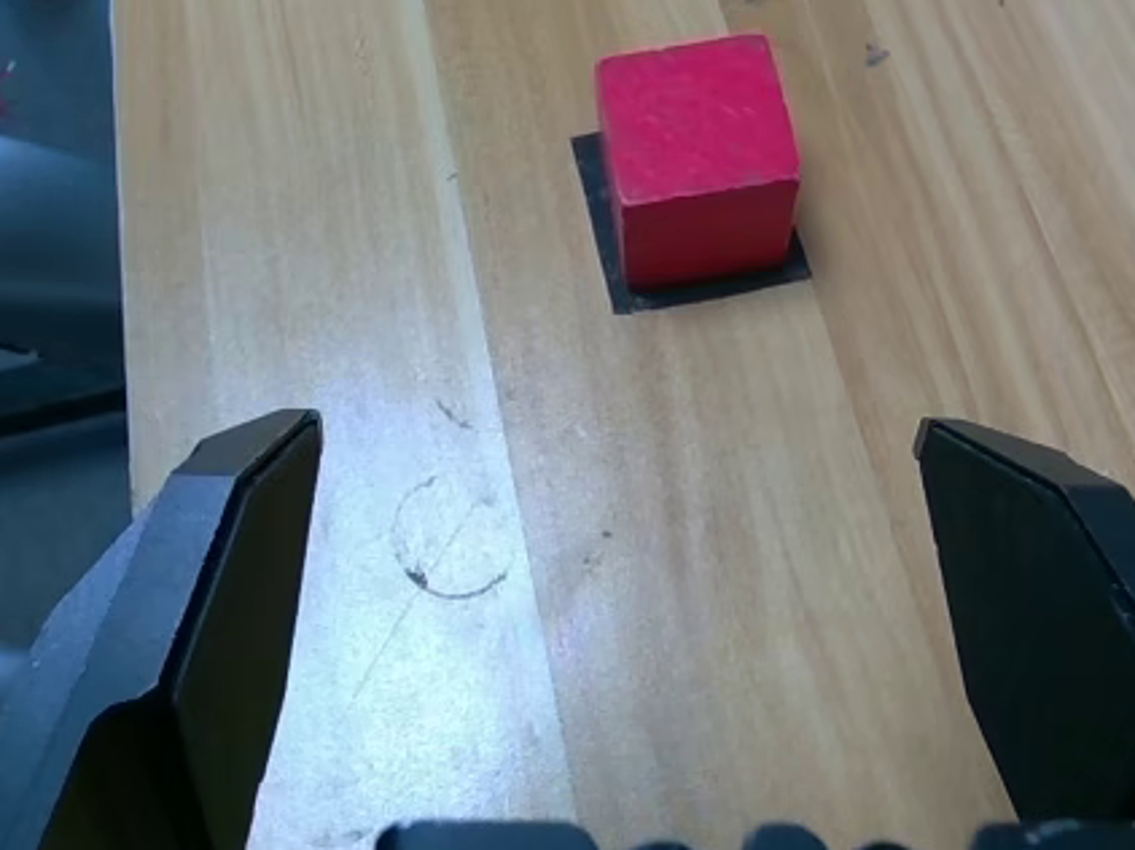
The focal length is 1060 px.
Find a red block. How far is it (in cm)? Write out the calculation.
Pixel: (703, 165)
Opposite edges: (684, 47), (720, 276)
Size in pixels = sqrt((720 - 684)^2 + (276 - 47)^2) = 232 px
Real size: about 5.3 cm
Depth = focal length * real size / size in pixels = 1060 * 5.3 / 232 = 24.2 cm
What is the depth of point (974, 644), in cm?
11.2
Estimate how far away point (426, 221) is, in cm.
27.3
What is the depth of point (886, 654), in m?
0.22
